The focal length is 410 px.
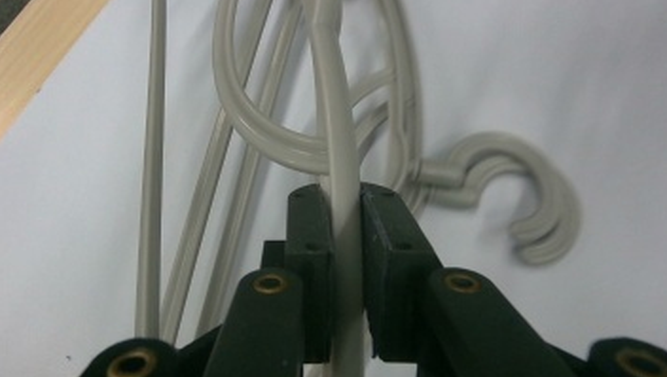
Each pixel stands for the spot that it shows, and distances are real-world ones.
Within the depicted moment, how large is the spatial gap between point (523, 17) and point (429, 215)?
15.7 cm

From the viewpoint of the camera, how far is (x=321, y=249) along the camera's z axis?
2.82 inches

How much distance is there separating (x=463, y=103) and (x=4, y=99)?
1.154 feet

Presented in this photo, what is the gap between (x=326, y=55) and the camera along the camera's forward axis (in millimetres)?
102

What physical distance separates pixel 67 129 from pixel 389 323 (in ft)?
0.968

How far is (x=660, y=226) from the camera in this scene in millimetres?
234

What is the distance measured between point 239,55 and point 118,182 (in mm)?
119

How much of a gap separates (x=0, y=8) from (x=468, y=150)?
5.347 ft

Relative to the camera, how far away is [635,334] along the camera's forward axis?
0.216m

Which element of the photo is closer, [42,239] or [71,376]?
[71,376]

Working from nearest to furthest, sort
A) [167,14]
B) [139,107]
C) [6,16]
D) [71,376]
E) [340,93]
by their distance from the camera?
[340,93] → [71,376] → [139,107] → [167,14] → [6,16]

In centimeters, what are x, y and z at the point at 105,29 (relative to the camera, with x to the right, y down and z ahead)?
(-17.9, -12.5, 30.8)

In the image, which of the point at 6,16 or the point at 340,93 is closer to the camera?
the point at 340,93

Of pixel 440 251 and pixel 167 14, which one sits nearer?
pixel 440 251

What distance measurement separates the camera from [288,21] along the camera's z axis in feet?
0.960

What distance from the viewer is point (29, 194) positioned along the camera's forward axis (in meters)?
0.261

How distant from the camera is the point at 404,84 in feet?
0.882

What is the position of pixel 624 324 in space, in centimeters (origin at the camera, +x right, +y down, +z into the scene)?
(14.7, 6.9, 21.7)

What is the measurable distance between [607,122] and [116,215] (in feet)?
1.011

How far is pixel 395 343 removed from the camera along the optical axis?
0.070 metres

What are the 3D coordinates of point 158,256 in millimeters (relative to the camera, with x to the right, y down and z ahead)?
(-101, 39, 228)

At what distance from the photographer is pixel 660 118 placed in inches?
10.05

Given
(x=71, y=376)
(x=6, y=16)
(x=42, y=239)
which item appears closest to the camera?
(x=71, y=376)
